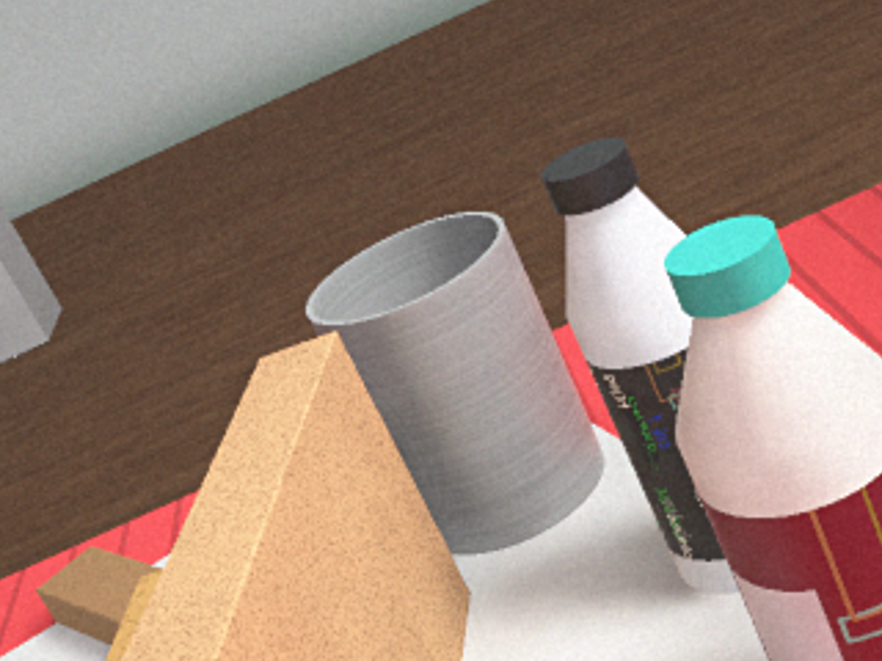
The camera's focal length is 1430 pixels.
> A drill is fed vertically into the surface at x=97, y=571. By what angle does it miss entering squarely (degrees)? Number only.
0
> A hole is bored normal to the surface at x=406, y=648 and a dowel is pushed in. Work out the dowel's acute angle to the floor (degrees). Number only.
0
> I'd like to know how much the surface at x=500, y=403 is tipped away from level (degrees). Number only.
89
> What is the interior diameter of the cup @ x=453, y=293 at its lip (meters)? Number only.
0.085
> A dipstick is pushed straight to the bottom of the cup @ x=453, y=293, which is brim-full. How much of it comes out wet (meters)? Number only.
0.115
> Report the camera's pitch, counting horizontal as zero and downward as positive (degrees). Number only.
22
